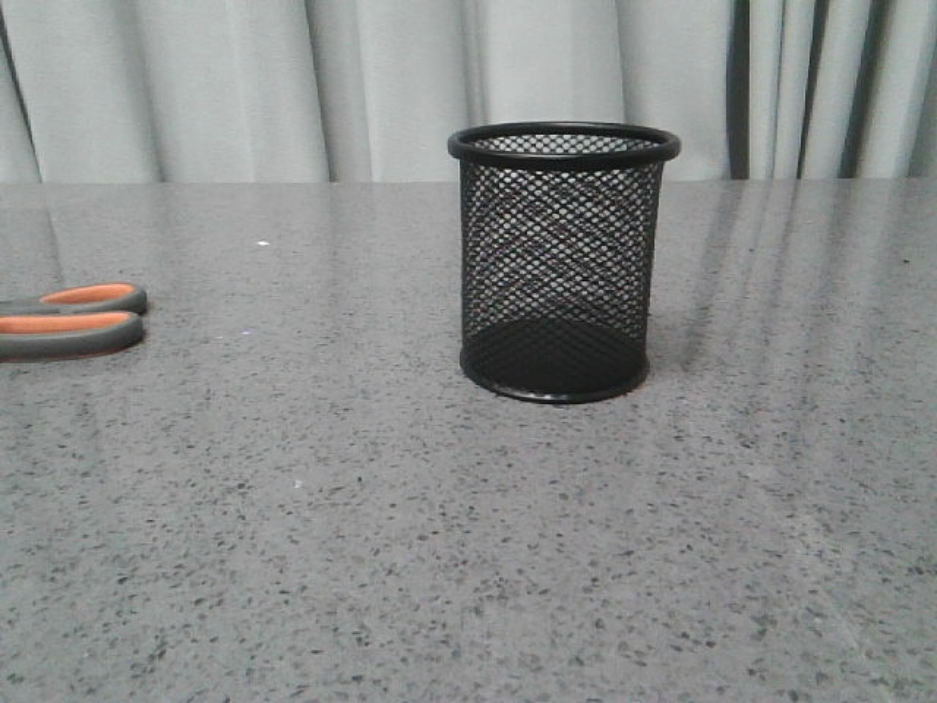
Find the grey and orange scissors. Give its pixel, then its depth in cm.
(97, 318), 34.5 cm
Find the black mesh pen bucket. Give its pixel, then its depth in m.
(558, 259), 0.259 m
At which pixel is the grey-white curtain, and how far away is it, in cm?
(92, 91), 63.8 cm
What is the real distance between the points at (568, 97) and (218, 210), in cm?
35.9
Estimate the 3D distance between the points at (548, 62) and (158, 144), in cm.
37.8
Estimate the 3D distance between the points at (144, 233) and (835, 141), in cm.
66.6
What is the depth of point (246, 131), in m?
0.697
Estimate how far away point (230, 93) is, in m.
0.686
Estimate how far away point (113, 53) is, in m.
0.630
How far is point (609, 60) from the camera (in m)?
0.632
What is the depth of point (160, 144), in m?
0.697
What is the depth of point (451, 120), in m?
0.659
